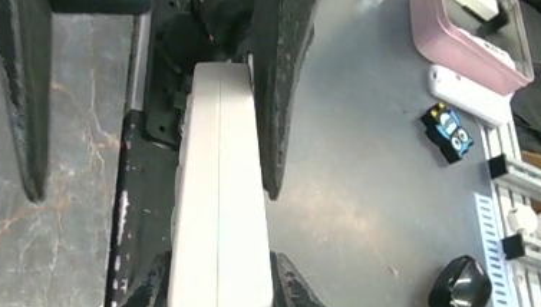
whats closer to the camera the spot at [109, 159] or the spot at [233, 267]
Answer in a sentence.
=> From the camera's viewpoint, the closer of the spot at [109, 159] and the spot at [233, 267] is the spot at [233, 267].
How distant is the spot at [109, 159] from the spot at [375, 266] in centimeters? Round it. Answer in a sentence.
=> The spot at [375, 266] and the spot at [109, 159] sit about 29 cm from each other.
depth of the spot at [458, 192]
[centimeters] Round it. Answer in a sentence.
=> From the look of it, the spot at [458, 192] is 77 cm from the camera.
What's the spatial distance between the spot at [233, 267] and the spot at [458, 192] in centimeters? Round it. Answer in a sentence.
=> The real-world distance between the spot at [233, 267] and the spot at [458, 192] is approximately 70 cm.
